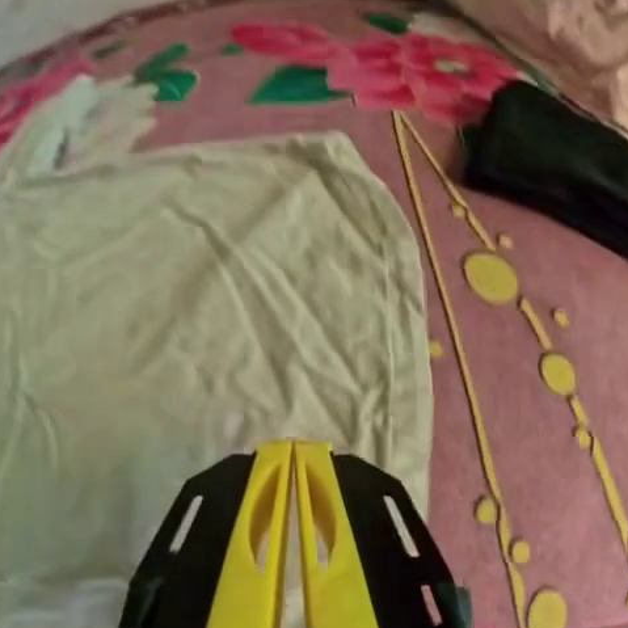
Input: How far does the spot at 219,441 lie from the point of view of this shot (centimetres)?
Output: ~24.1 cm
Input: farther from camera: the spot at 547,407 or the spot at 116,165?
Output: The spot at 116,165
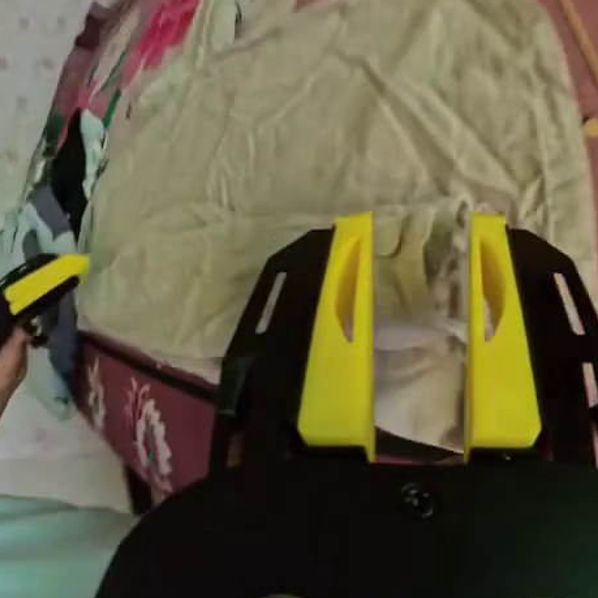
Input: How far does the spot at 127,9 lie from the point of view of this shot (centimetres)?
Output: ~152.6 cm
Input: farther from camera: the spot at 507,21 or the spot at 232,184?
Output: The spot at 232,184
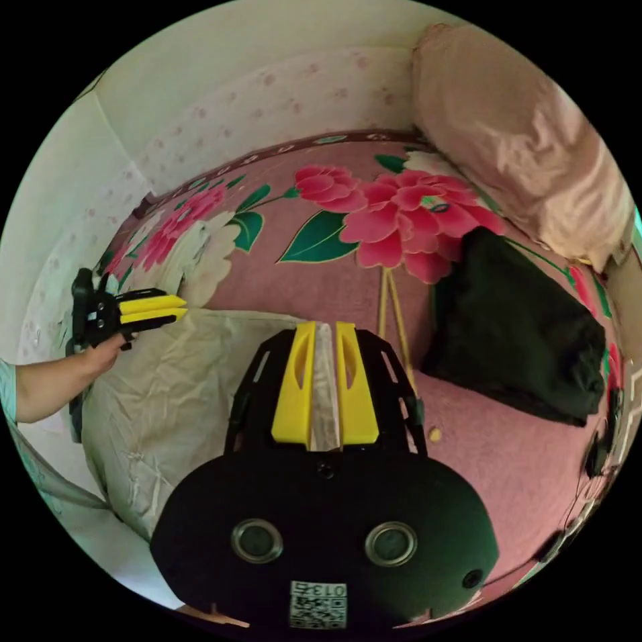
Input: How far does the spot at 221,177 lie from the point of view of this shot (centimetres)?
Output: ~92.2 cm
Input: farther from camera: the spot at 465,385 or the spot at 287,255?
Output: The spot at 287,255
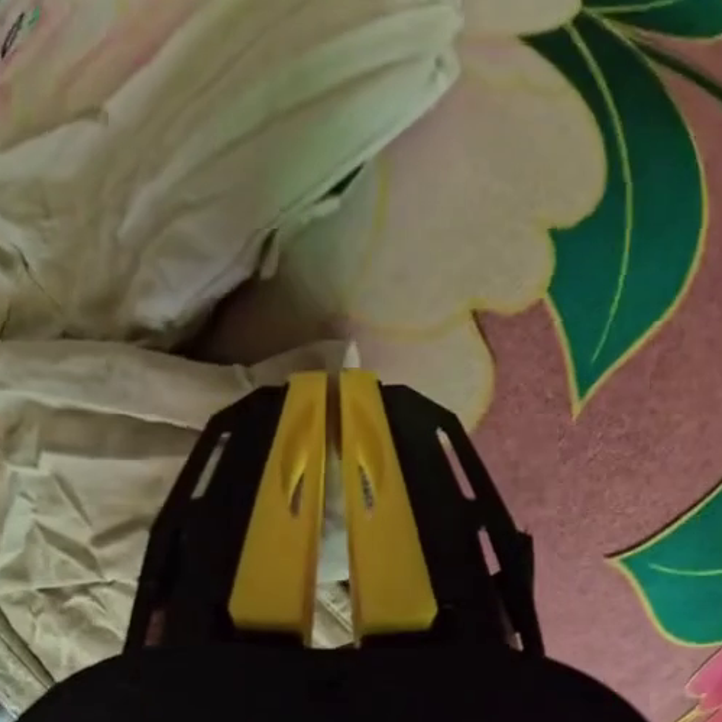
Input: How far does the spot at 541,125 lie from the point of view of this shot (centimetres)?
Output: ~21.1 cm
